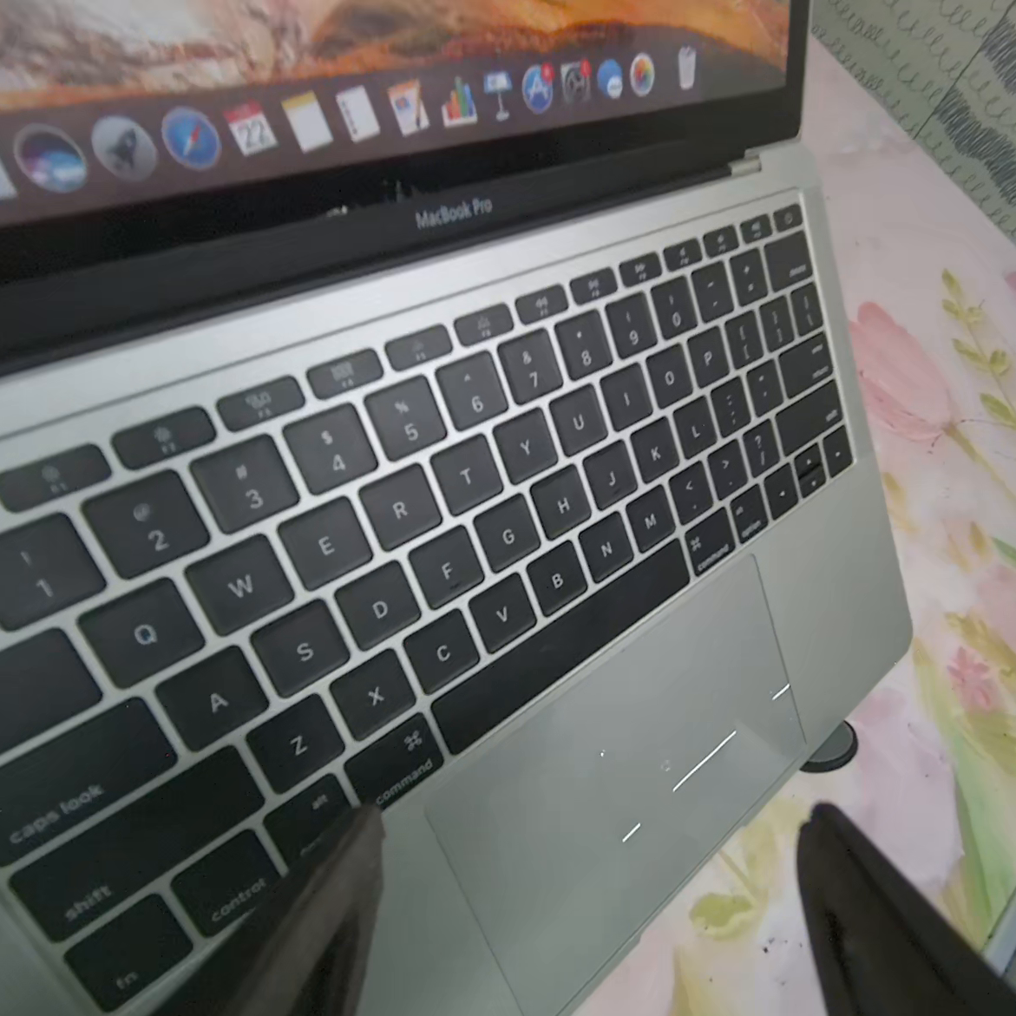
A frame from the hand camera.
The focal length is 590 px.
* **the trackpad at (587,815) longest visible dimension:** 13.5 cm
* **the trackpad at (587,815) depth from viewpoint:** 18.3 cm
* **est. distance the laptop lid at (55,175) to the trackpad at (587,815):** 19.1 cm
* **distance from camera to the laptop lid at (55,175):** 10.6 cm
